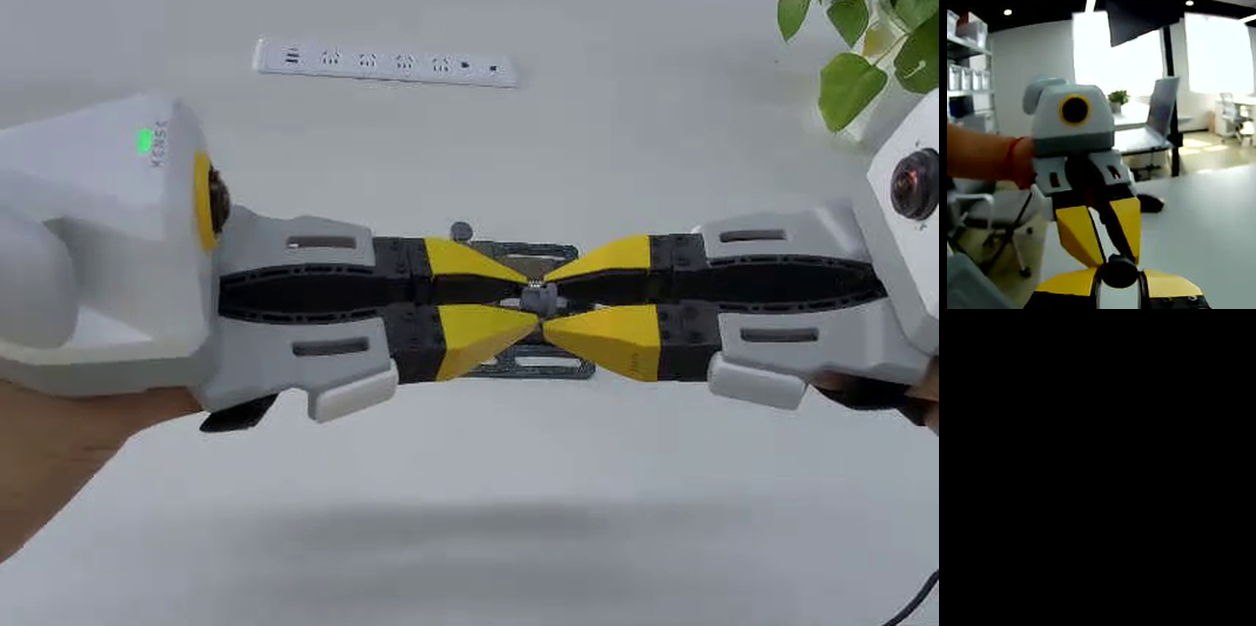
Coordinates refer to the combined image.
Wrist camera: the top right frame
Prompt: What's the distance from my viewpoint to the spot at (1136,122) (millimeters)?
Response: 2337 mm

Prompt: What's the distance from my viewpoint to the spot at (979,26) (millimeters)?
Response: 2490 mm

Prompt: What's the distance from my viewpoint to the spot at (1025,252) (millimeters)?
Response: 1674 mm

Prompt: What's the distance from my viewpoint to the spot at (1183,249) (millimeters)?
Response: 467 mm

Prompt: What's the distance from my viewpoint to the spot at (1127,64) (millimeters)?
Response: 4469 mm

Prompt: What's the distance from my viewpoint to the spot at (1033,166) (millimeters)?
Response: 223 mm

